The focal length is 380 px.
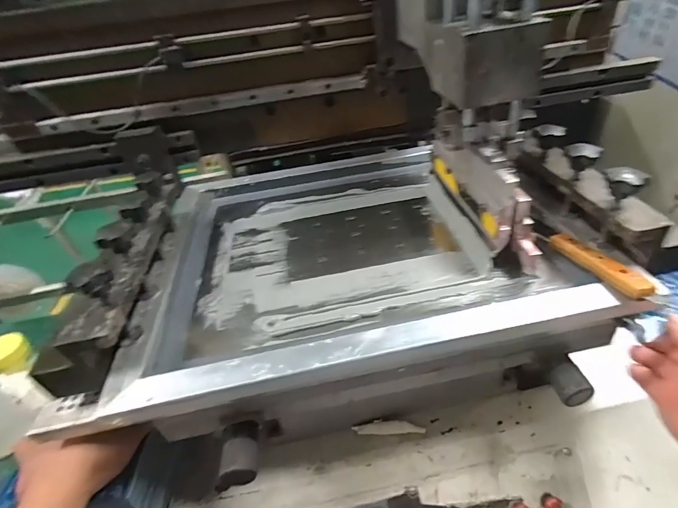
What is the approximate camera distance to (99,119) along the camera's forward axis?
58.3cm

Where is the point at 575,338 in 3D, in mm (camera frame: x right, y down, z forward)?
(255, 91, 397)

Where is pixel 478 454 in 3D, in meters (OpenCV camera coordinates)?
(0.180, 0.258, 0.480)

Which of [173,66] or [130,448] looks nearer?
[130,448]

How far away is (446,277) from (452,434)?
22.4 cm

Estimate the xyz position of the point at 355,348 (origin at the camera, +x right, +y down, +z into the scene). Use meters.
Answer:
(0.015, 0.084, 0.336)

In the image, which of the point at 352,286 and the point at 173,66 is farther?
the point at 173,66

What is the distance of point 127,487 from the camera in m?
0.40

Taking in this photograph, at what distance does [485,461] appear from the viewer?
47.2 cm

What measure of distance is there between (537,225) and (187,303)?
0.43m

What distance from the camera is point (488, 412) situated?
0.50 meters

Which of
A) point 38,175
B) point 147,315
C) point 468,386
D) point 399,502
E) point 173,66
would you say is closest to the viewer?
point 147,315

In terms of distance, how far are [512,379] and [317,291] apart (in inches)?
12.38

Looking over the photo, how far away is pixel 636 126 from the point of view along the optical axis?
95.5cm

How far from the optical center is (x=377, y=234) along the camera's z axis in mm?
506

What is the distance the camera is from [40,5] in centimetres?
57.6

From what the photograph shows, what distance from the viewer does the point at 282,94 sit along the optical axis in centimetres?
61.2

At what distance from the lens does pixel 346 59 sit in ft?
1.92

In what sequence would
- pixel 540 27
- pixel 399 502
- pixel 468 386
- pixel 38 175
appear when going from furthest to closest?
pixel 38 175, pixel 468 386, pixel 399 502, pixel 540 27

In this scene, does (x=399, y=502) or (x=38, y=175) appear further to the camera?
(x=38, y=175)

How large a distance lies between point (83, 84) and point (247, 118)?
226 millimetres

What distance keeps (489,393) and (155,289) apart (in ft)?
1.46

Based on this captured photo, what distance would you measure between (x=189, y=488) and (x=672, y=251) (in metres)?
0.61
